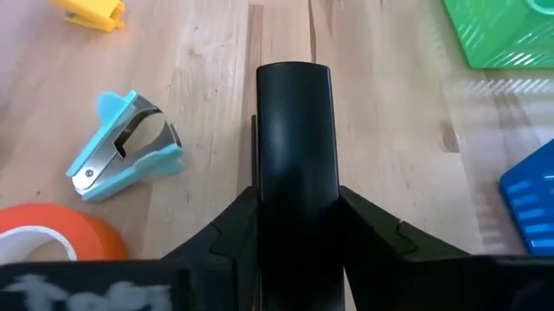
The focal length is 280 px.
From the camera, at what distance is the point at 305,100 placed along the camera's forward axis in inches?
3.95

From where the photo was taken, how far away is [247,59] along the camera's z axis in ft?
0.596

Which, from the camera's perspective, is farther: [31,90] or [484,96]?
[484,96]

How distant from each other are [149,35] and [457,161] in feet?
0.680

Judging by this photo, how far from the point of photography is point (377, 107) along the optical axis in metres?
0.175

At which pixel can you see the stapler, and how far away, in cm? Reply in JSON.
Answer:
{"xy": [294, 130], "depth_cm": 9.7}

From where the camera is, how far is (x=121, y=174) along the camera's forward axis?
13.1 centimetres

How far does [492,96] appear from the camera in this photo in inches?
7.29

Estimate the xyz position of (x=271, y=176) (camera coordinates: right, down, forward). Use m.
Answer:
(-0.001, 0.008, 0.096)

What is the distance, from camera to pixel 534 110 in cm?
18.3

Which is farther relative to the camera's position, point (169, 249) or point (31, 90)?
point (31, 90)

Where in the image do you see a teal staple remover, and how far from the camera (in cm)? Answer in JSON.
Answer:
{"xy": [103, 159], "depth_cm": 13.4}

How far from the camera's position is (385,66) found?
0.188 meters

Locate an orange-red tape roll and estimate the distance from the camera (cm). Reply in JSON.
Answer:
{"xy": [52, 233], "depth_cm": 11.1}

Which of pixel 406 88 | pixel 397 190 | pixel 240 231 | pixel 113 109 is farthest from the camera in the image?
pixel 406 88

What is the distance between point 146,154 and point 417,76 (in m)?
0.173

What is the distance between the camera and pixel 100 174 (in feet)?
0.435

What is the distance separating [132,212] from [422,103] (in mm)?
181

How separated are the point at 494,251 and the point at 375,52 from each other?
5.42 inches

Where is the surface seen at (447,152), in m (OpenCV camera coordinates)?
(0.103, -0.001, 0.167)
